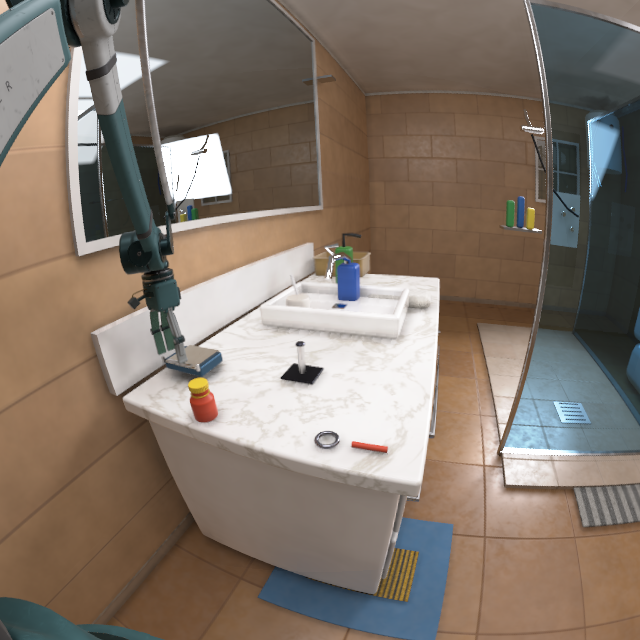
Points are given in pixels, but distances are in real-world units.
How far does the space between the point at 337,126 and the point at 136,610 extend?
3456 millimetres

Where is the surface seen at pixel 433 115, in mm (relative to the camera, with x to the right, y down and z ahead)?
(1374, -2475, 3167)

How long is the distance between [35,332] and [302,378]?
2.429 ft

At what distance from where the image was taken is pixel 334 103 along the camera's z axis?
93.82 inches

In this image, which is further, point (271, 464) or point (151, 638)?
point (271, 464)

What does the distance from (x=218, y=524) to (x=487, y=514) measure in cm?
113.7

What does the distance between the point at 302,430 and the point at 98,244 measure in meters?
0.738

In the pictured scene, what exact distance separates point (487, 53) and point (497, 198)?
5.890ft

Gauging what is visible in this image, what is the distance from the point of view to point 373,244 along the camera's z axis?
13.269 ft

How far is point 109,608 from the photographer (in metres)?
0.650

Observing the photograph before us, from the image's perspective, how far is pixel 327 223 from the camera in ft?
8.160

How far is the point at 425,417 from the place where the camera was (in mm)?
700

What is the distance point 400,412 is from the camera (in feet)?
2.384

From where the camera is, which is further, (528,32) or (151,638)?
(528,32)

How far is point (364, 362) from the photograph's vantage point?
3.180 feet

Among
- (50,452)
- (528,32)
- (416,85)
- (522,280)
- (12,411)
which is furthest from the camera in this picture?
(522,280)

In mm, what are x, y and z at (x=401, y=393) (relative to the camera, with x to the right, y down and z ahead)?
(212, 191, 801)

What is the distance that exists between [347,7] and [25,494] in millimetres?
2913

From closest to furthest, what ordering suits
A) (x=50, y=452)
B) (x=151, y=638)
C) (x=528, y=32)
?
(x=151, y=638) < (x=50, y=452) < (x=528, y=32)

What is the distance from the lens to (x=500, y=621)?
63.5cm

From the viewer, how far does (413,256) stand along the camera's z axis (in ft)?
12.836

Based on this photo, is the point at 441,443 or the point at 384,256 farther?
the point at 384,256

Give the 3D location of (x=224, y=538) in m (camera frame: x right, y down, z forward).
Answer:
(-0.372, 0.852, 1.011)
